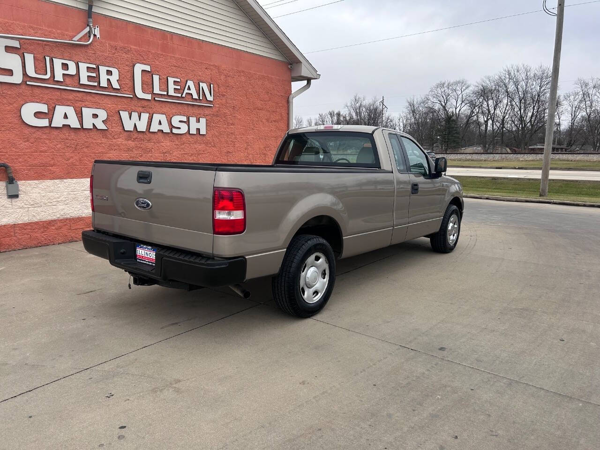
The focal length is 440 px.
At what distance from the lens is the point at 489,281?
5.77m

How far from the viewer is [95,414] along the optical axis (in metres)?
2.77

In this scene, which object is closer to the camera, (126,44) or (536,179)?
(126,44)

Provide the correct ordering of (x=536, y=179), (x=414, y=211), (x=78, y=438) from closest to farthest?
(x=78, y=438), (x=414, y=211), (x=536, y=179)

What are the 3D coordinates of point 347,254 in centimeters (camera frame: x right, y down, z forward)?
(53, 33, 495)

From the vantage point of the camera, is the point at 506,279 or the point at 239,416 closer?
the point at 239,416

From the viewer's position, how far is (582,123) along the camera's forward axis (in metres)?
79.2

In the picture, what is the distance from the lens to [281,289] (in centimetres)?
412

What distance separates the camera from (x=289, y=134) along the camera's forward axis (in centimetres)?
620

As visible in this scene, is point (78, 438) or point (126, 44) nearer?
point (78, 438)

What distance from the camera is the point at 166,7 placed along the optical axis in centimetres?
873

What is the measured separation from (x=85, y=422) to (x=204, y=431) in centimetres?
74

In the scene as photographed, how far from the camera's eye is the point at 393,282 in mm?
5695

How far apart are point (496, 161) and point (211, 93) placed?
50.5 m

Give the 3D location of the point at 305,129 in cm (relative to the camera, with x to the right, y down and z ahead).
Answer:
(7, -133, 614)

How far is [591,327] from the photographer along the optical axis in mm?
4242

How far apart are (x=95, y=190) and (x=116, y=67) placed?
4.40 m

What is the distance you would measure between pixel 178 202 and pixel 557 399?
3.15 m

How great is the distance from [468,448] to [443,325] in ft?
6.04

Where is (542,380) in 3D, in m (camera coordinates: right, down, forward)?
(1.78, 1.14, 3.24)

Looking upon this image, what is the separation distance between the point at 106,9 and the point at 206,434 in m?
7.72

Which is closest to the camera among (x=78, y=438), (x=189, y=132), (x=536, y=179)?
(x=78, y=438)

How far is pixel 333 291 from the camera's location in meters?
5.29
